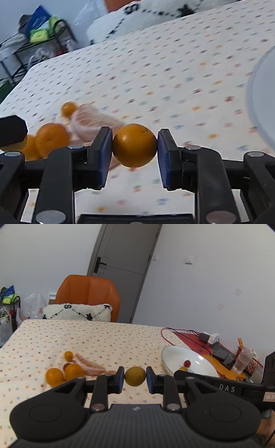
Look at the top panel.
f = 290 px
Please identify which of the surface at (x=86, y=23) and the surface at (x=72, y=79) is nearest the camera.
the surface at (x=72, y=79)
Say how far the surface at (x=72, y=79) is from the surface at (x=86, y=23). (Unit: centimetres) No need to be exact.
137cm
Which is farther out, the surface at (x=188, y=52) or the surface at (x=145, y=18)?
the surface at (x=145, y=18)
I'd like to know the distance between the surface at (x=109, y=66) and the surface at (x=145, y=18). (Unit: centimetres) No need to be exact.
39cm
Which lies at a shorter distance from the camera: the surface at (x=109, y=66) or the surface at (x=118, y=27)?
the surface at (x=109, y=66)
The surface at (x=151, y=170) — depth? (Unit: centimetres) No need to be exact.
27cm
